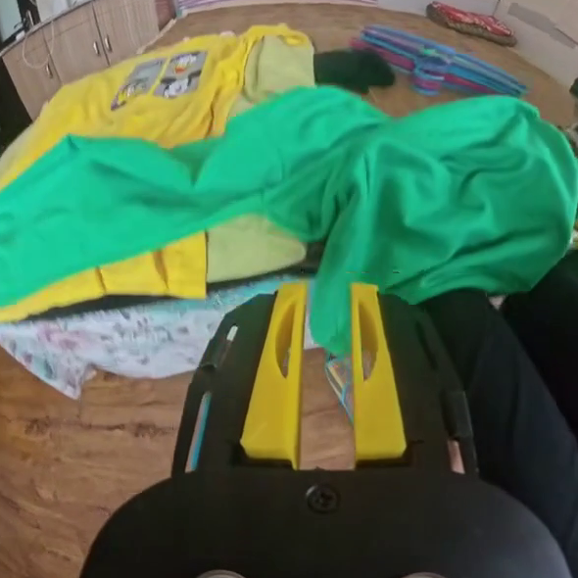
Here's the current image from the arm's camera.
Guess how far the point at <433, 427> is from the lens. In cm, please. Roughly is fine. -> That's 6cm.
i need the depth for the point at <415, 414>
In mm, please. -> Estimated at 64mm.
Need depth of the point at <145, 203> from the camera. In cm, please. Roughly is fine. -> The point at <145, 203> sits about 22cm away.
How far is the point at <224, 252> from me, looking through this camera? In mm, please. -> Roughly 246mm from the viewpoint.
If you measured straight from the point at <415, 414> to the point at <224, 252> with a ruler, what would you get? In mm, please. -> I get 214mm.
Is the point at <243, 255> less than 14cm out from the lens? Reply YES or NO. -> NO
